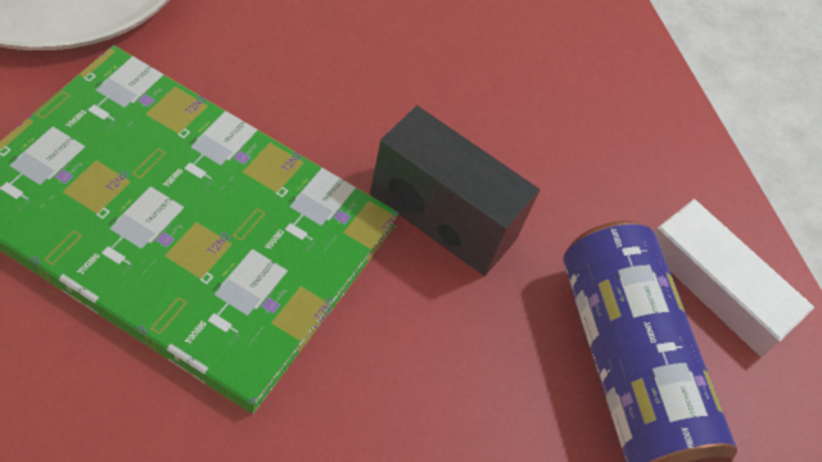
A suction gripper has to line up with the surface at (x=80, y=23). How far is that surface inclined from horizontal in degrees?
Roughly 0 degrees.
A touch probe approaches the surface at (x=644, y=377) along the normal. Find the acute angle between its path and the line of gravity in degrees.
Roughly 38 degrees.
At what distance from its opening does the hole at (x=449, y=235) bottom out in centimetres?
Roughly 0.7cm.
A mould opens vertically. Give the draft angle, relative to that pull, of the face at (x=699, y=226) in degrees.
Roughly 90 degrees.
